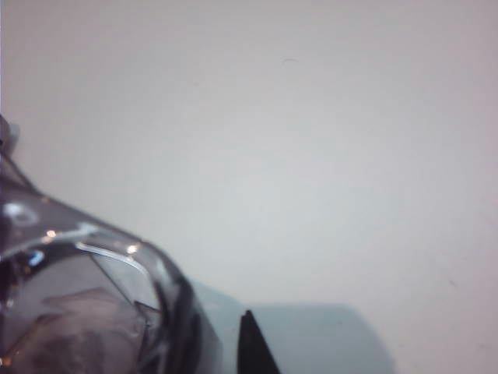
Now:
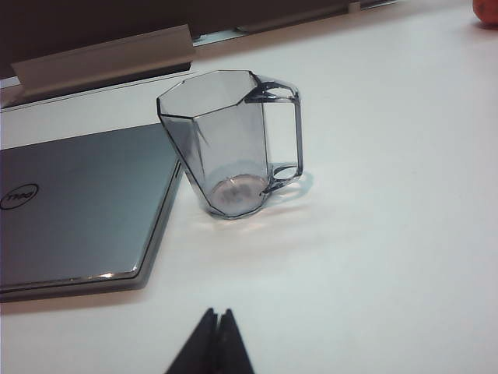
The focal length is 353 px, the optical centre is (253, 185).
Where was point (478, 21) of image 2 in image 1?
out of view
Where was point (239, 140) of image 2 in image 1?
out of view
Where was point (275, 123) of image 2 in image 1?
[186, 123]
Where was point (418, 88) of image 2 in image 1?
[470, 62]
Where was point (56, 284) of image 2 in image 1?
out of view
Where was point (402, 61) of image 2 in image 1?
out of view
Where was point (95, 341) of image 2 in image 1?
out of view
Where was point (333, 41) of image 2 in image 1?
out of view
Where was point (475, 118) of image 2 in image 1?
out of view
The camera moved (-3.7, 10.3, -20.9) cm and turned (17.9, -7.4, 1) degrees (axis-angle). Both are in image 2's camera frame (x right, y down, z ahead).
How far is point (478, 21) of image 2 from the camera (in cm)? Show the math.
Match in image 1: out of view, so can't triangulate
Depth by eye: about 53.4 cm
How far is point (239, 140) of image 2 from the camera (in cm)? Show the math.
Match in image 1: out of view, so can't triangulate
Depth by eye: about 25.6 cm
